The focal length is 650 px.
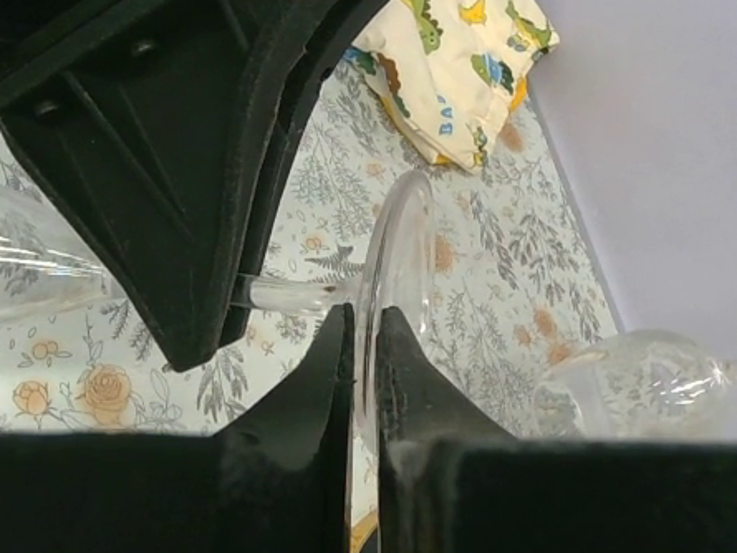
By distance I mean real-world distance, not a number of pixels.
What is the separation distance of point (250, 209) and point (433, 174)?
47.3 cm

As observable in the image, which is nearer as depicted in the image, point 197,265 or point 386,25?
point 197,265

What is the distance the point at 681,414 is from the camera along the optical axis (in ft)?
1.06

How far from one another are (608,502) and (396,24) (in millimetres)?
598

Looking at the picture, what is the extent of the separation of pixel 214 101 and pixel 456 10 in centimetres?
59.5

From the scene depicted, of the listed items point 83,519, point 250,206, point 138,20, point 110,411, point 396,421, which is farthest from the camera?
point 110,411

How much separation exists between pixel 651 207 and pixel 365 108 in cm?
33.4

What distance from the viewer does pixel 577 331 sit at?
0.65 meters

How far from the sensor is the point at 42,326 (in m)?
0.37

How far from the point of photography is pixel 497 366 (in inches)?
22.30

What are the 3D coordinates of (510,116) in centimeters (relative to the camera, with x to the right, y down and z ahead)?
(16.3, -18.4, 73.4)

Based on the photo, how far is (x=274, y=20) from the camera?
5.02 inches

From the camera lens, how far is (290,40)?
13.4 centimetres

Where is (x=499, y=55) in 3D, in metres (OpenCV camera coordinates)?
(0.143, -0.241, 0.692)

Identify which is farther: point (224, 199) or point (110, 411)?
point (110, 411)

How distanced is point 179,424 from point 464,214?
339 mm

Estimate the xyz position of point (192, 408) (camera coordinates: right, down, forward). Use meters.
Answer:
(-0.107, 0.080, 0.402)

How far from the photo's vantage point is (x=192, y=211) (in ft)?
0.51

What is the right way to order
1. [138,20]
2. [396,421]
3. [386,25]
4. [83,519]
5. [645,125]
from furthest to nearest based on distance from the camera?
[645,125] > [386,25] > [138,20] > [396,421] > [83,519]

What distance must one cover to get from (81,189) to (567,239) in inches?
24.29

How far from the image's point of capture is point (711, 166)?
0.64 meters

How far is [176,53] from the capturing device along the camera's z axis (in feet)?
0.47

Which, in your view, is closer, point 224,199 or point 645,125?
point 224,199
